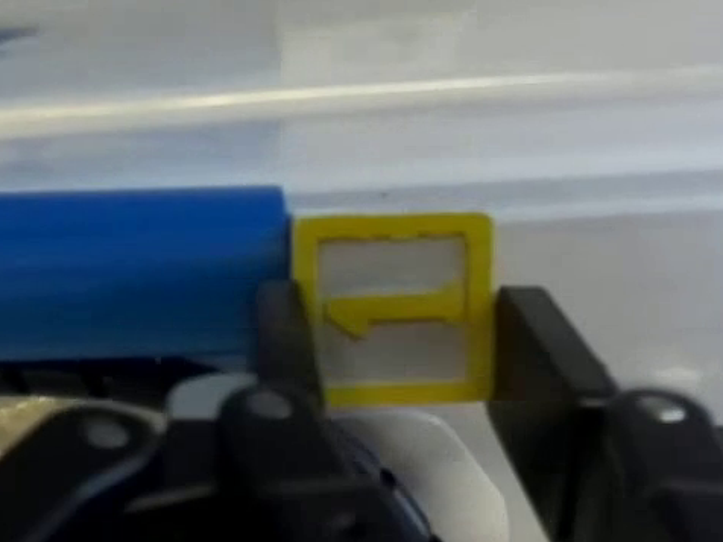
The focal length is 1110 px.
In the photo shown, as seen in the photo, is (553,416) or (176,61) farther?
(176,61)

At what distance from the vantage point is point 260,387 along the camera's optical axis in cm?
12.9

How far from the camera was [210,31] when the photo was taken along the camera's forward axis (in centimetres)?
20.7

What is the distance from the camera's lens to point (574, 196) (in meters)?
0.218

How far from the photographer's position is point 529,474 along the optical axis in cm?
15.5

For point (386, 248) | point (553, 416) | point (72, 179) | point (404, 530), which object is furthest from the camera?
point (72, 179)

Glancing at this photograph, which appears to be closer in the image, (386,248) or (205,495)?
(205,495)

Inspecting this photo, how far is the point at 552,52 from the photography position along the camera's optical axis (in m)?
0.216

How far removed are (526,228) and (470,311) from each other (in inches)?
2.05

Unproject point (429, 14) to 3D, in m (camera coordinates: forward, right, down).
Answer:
(0.212, 0.012, -0.048)

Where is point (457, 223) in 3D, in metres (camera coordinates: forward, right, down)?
(0.169, 0.014, -0.007)

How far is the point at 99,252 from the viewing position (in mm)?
173

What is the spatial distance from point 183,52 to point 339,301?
68mm

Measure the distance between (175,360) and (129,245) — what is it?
2.4cm

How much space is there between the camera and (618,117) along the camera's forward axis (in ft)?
0.717

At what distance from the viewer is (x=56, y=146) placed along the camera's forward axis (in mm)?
204

